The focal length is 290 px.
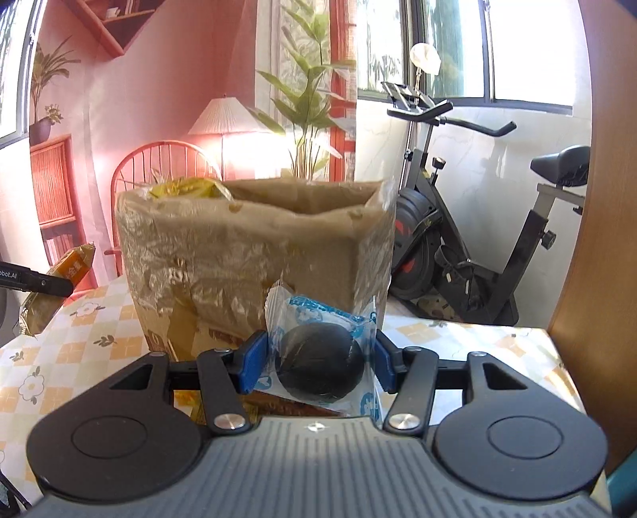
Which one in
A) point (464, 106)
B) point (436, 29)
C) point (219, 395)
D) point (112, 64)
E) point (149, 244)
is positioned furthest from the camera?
point (436, 29)

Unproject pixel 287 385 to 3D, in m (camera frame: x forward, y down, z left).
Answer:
(0.116, 0.051, 0.012)

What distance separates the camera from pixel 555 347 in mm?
374

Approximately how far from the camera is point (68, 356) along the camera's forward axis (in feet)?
1.092

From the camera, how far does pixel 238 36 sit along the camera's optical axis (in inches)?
29.42

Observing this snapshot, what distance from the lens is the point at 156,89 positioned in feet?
2.383

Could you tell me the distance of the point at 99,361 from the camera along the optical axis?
33.8 centimetres

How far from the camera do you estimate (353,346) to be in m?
0.116

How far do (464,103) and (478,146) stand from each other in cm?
29.7

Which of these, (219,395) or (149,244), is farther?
(149,244)

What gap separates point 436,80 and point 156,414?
1.870 meters

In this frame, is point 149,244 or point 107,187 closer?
point 149,244

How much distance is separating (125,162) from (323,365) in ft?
3.219

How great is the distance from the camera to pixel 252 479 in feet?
0.132

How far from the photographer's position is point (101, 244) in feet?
2.746

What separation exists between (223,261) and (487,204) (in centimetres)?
123.7

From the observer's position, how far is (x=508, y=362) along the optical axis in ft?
1.126

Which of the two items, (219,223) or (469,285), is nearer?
(219,223)

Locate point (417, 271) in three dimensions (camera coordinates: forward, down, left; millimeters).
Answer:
(1212, 38, -429)

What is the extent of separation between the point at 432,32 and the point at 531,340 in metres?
1.830

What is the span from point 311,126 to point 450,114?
760 mm

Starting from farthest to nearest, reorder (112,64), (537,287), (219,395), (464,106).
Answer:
1. (464,106)
2. (537,287)
3. (112,64)
4. (219,395)

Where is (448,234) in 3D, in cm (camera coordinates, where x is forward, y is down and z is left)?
(103.0, -10.3, -49.3)
